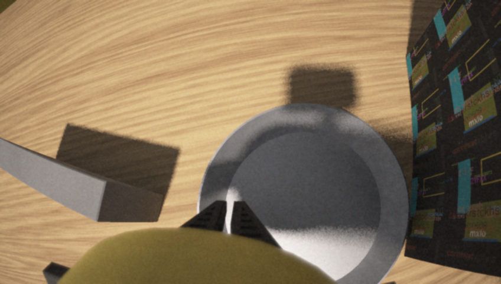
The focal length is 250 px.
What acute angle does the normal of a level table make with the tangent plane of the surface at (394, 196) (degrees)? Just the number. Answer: 38
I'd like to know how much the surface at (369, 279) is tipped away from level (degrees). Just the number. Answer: 52
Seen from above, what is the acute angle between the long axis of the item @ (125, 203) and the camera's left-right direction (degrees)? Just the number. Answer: 12
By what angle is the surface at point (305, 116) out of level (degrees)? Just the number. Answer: 52
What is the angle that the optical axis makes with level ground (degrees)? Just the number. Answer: 73
